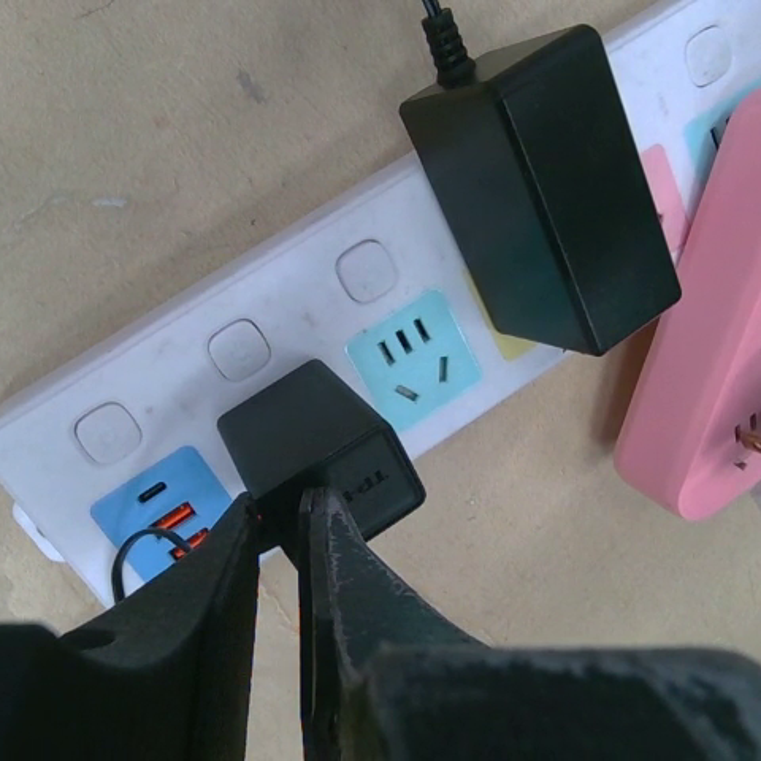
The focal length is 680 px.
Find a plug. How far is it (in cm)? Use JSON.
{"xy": [516, 127], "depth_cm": 14.5}
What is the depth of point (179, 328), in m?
0.18
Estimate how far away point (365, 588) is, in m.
0.09
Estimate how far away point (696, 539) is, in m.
0.29
